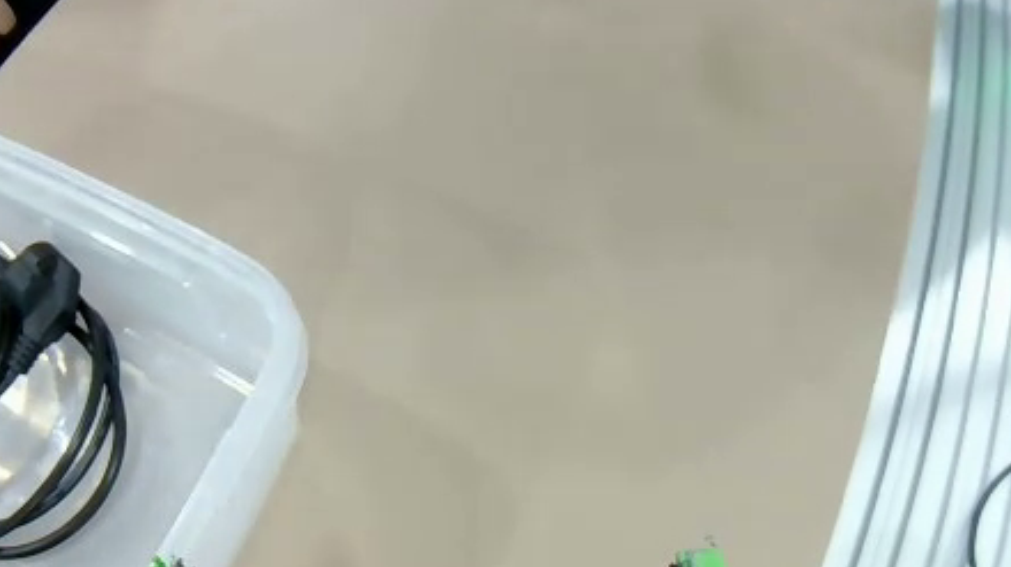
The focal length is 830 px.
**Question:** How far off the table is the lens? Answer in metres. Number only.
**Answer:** 0.389

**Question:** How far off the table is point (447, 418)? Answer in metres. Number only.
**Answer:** 0.000

